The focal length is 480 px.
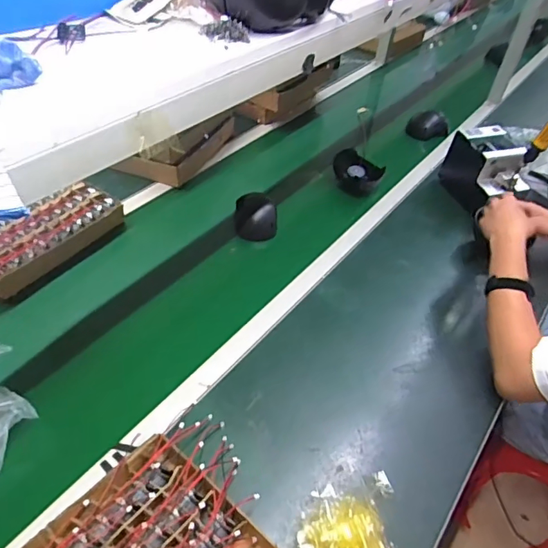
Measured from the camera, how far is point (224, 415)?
2.505 ft

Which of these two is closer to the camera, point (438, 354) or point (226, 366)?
point (226, 366)

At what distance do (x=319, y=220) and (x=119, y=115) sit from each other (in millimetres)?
879

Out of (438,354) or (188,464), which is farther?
(438,354)

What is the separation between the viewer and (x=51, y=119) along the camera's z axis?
0.402 metres

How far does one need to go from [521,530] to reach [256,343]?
3.737 ft

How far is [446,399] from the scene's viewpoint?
895 millimetres

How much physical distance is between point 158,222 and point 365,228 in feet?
1.645

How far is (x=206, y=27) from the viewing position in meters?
0.543

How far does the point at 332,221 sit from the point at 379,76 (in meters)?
0.919

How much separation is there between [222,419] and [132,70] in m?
0.518

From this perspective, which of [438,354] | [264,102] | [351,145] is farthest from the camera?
[264,102]

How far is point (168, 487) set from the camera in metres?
0.635

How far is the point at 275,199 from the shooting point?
1316 millimetres

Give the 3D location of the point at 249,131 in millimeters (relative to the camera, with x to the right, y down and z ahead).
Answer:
(-72, -413, 1392)

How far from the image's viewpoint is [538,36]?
2280 millimetres

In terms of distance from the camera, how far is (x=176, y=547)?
0.589 m

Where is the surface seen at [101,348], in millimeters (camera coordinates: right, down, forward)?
(-313, 135, 871)

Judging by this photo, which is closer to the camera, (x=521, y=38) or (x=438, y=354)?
(x=438, y=354)

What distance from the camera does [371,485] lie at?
27.58 inches

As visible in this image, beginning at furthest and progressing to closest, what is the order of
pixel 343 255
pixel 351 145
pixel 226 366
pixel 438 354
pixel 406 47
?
pixel 406 47
pixel 351 145
pixel 343 255
pixel 438 354
pixel 226 366

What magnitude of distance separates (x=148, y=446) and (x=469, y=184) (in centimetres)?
96.2

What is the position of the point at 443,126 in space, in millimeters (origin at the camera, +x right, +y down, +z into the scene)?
(521, -453, 1475)
